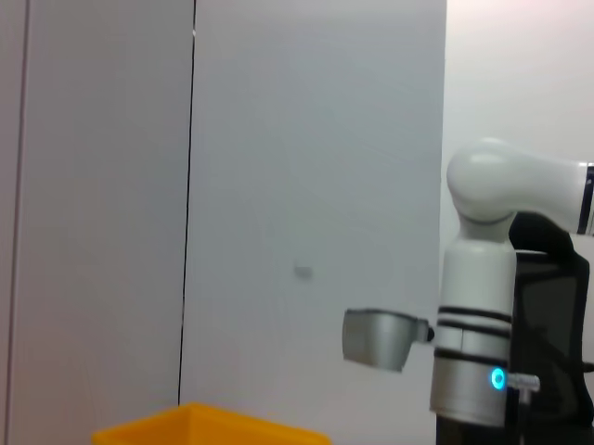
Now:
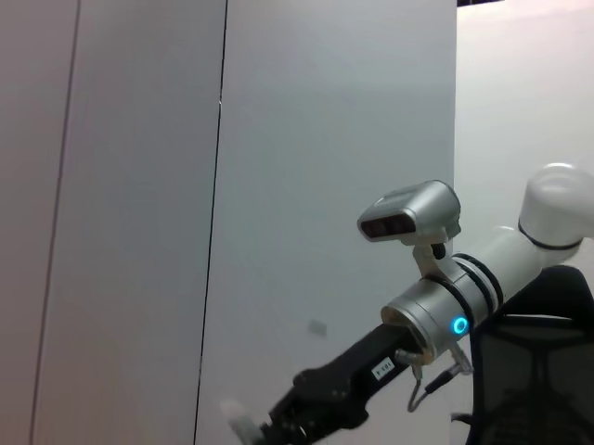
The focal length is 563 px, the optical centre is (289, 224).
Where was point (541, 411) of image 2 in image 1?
[515, 343]
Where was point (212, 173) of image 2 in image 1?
[187, 112]
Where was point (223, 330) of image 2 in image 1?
[206, 275]
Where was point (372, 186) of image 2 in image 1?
[357, 123]
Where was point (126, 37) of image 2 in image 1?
out of view
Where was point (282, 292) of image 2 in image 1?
[266, 235]
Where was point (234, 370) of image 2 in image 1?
[219, 314]
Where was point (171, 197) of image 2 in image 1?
[146, 138]
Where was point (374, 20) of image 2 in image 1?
out of view
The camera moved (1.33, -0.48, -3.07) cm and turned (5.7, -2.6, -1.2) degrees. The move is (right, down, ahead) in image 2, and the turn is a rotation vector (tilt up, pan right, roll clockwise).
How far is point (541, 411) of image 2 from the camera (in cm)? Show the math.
Match in image 1: (515, 343)
Lens distortion: small
Corrected for the turn = (515, 343) rotated by (-5.7, 2.6, 1.2) degrees = (549, 411)
Shift in x = 549 − 541 = 8 px, too small to triangulate
Depth by eye ≈ 195.2 cm
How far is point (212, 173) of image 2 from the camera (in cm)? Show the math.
Match in image 1: (187, 112)
Lens distortion: small
Corrected for the turn = (187, 112) rotated by (-5.7, 2.6, 1.2) degrees = (216, 168)
Shift in y = 168 − 173 = -5 px, too small to triangulate
Depth by eye ≈ 97.5 cm
